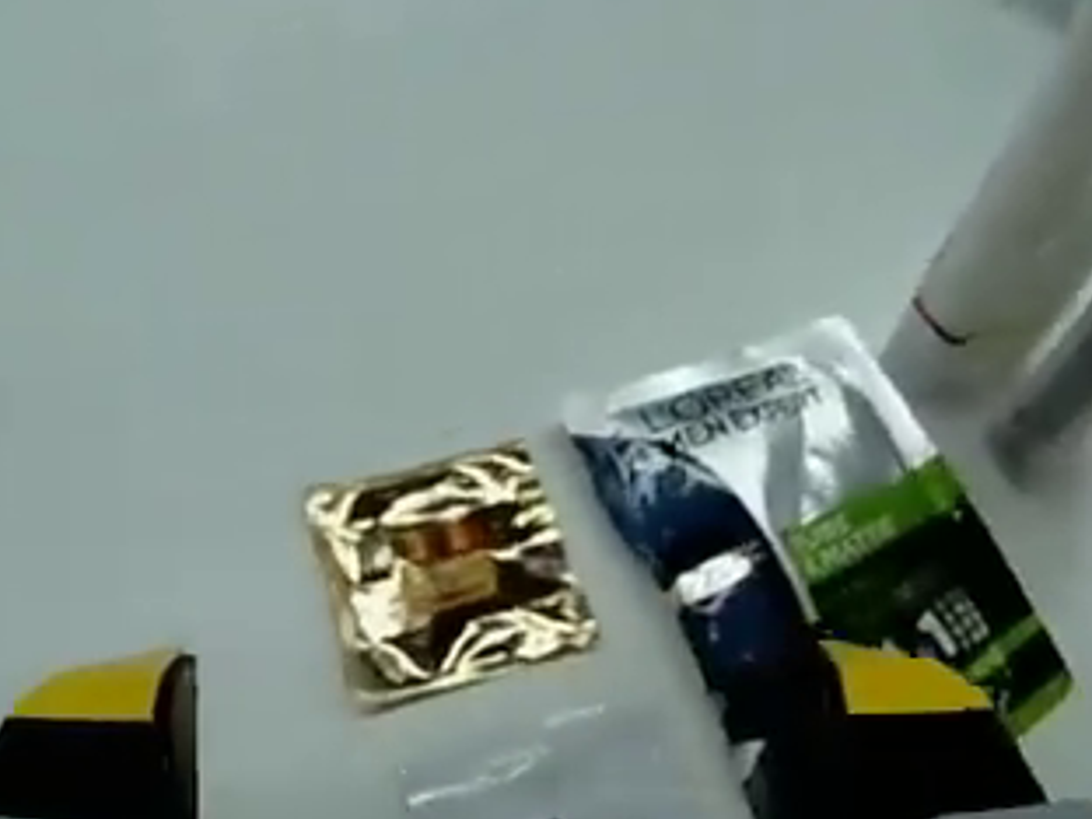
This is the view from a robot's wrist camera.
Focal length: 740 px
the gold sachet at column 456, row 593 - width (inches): 2.4
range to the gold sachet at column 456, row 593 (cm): 18.2
